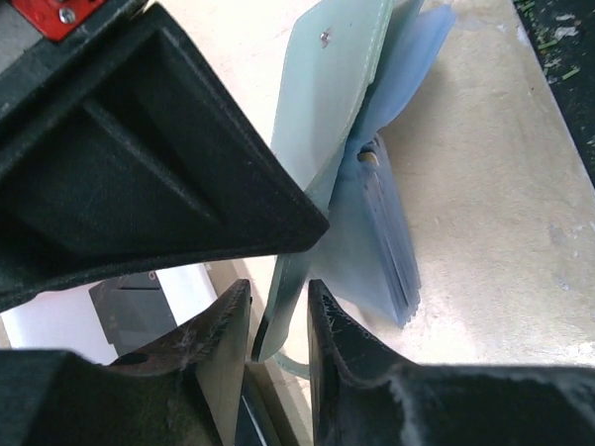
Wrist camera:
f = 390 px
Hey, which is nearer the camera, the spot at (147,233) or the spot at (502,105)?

The spot at (147,233)

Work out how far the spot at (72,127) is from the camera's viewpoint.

3 inches

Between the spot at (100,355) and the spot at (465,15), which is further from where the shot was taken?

The spot at (100,355)

